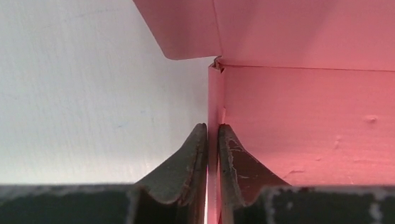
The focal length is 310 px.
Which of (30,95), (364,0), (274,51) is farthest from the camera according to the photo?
(30,95)

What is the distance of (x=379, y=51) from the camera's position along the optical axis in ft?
0.386

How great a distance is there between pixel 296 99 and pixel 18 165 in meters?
0.167

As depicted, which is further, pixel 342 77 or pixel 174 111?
pixel 174 111

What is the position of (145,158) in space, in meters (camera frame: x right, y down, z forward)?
(-0.029, 0.026, 0.176)

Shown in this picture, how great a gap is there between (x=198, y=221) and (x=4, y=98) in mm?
152

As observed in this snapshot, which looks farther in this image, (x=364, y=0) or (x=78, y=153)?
(x=78, y=153)

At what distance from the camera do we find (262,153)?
15.8cm

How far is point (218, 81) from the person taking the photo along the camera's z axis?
143 millimetres

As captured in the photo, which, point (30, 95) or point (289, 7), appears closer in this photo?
point (289, 7)

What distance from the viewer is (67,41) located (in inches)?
6.48

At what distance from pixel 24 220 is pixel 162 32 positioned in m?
0.092

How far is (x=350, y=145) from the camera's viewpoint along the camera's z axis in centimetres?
15.0

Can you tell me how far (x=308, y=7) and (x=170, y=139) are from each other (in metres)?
0.102

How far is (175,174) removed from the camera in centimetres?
8.7

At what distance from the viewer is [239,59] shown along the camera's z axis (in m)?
0.132

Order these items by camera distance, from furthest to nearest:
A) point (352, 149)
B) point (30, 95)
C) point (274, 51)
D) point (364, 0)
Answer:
point (30, 95)
point (352, 149)
point (274, 51)
point (364, 0)

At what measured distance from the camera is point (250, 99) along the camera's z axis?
0.498ft

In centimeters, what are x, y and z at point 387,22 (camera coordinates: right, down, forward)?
(6.7, -3.2, 10.2)

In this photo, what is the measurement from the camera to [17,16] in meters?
0.166

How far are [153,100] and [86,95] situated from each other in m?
0.038

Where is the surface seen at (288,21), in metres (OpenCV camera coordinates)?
(0.033, -0.032, 0.106)

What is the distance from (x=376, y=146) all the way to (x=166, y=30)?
0.116 m
